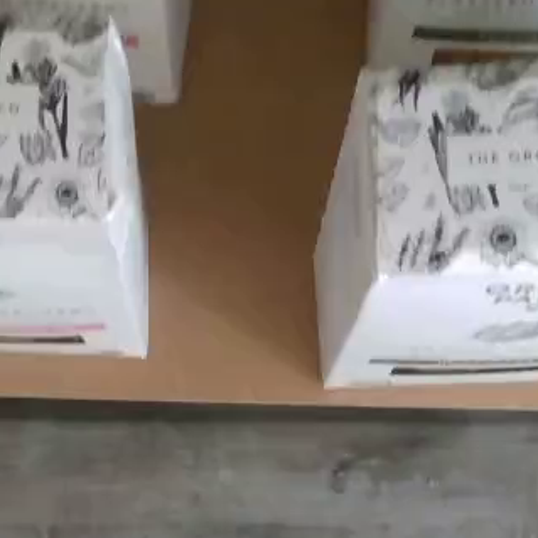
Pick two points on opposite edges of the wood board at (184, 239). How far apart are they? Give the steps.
Actual size ≈ 17.3 cm
Opposite edges: (181, 402), (189, 52)
Size in the image = sqrt((189 - 181)^2 + (402 - 52)^2) = 350 px
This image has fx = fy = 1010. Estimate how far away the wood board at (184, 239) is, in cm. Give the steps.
Distance from the camera = focal length * actual size / size in the image = 1010 * 17.3 / 350 = 49.9 cm
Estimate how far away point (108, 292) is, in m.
0.37
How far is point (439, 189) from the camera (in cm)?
29.1
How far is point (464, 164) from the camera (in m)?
0.29
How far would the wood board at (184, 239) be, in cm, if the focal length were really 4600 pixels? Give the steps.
Distance from the camera = focal length * actual size / size in the image = 4600 * 17.3 / 350 = 227.4 cm
